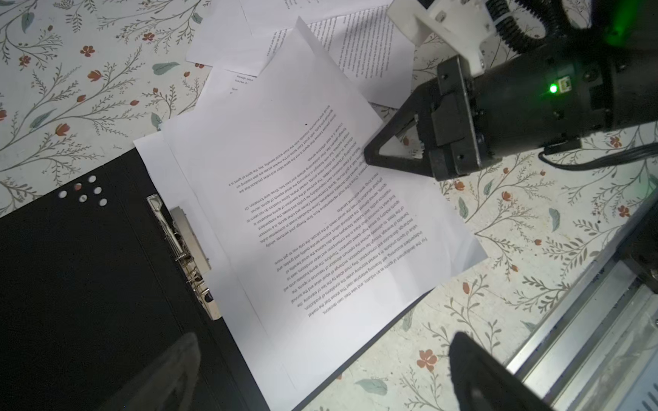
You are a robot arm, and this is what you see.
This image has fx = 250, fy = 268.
(1) Estimate how far point 242,6 lies from the folder at 58,281 in the physical scene.
Solution: 38.0 cm
(2) Distance to point 28,48 exceeds distance to point 285,264 by how much?
Solution: 4.8 cm
(3) how far away is point 58,70 from the camera in this shot
Solution: 30.4 cm
(4) between point 242,6 and the folder at 58,281 which is further from camera
Solution: point 242,6
